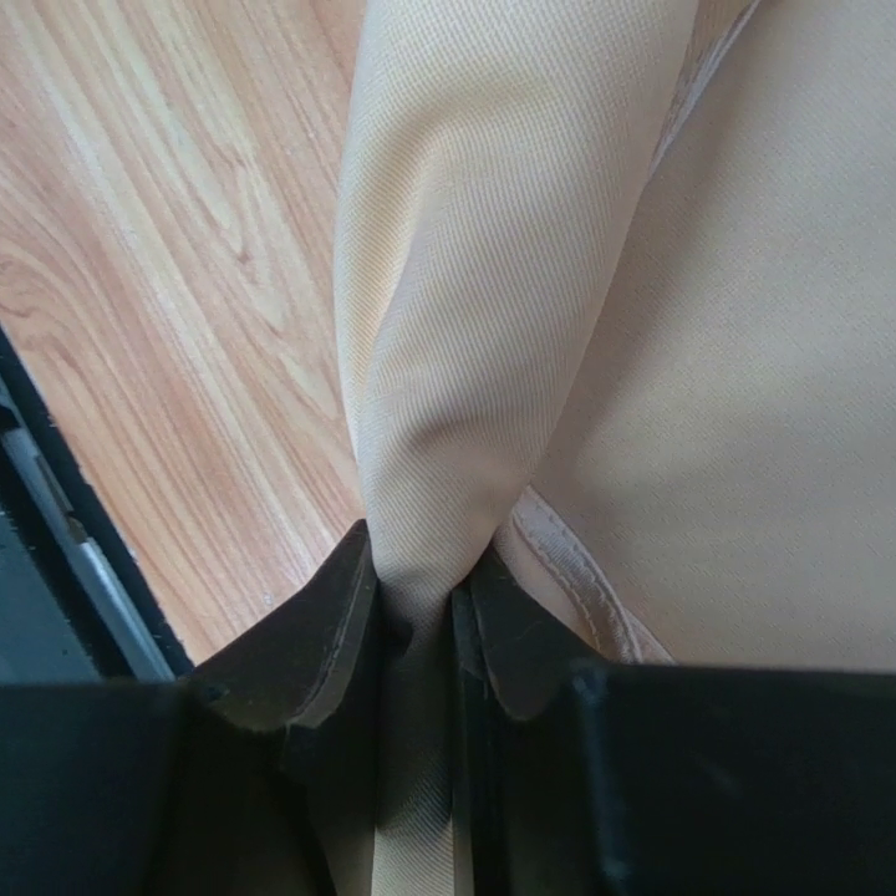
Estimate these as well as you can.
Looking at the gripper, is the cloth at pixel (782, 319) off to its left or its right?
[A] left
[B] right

[B] right

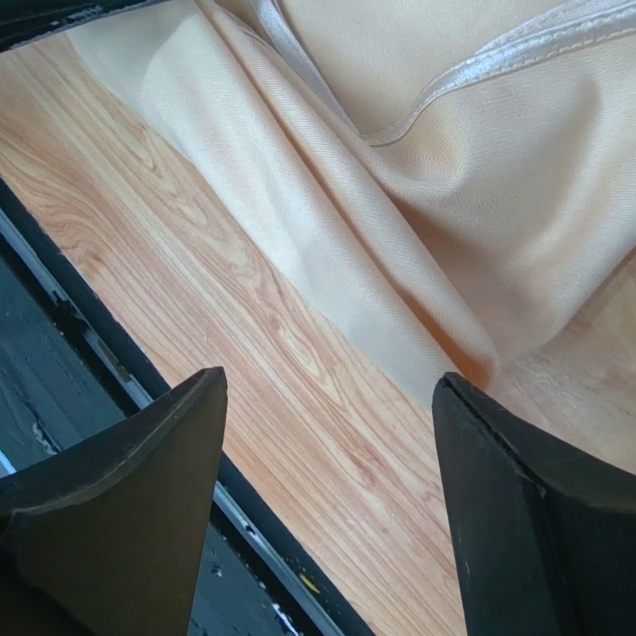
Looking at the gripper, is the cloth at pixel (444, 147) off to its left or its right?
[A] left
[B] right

[B] right

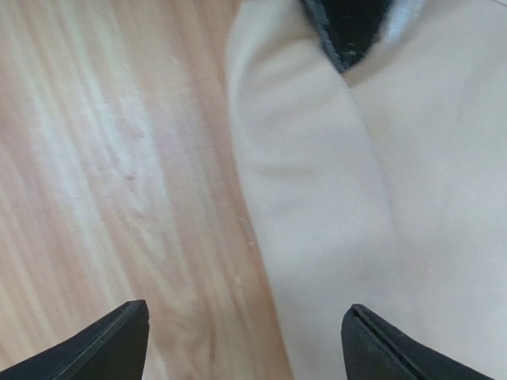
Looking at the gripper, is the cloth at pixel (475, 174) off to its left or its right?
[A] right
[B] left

[A] right

